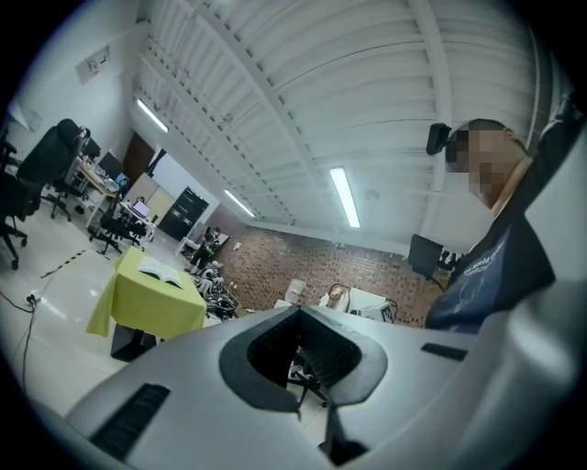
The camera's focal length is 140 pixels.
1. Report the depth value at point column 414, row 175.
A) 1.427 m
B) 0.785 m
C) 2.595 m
A
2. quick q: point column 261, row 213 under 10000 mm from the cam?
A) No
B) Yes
B
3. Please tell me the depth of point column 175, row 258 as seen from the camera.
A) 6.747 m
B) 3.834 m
B
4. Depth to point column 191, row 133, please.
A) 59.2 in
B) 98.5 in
B
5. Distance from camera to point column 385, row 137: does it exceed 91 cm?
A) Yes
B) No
A
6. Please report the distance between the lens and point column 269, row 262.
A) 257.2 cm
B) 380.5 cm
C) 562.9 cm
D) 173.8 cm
B
